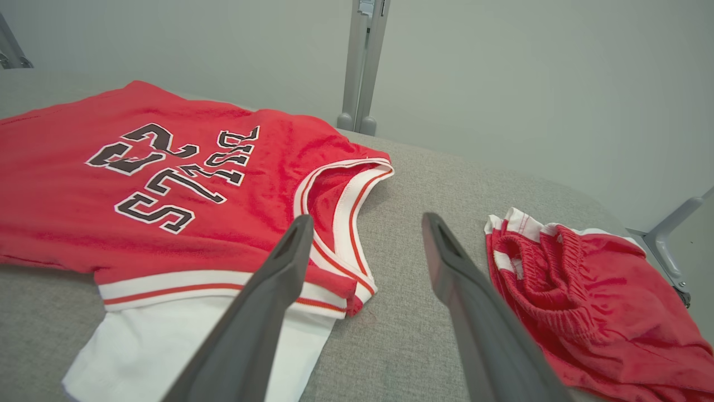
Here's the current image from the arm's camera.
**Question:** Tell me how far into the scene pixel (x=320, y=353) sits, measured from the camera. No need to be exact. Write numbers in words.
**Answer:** seven inches

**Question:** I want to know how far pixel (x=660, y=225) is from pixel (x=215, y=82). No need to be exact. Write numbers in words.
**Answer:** fifty inches

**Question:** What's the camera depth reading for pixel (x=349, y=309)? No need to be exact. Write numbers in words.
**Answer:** seven inches

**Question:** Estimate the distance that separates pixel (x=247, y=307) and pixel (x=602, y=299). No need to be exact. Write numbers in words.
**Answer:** ten inches

